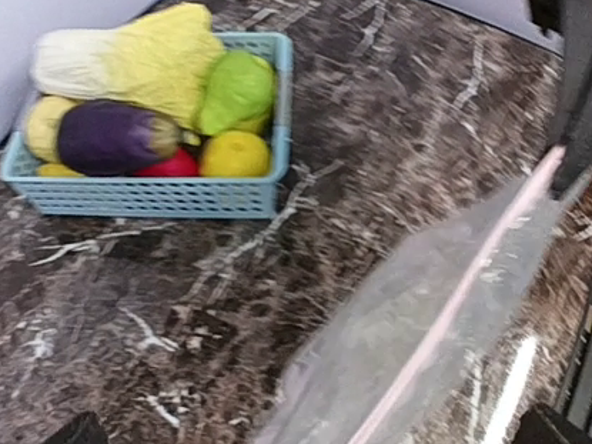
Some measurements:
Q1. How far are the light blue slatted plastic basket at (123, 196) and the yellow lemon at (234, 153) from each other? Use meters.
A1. It's about 0.120 meters.

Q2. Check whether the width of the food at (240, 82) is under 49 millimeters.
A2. no

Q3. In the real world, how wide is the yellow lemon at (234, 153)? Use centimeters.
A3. Looks like 6.5 centimeters.

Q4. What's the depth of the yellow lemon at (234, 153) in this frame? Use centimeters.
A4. 46.1 centimeters or so.

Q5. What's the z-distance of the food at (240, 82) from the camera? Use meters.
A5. Approximately 0.459 meters.

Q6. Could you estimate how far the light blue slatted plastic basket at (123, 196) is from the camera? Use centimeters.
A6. The light blue slatted plastic basket at (123, 196) sits about 46.3 centimeters away.

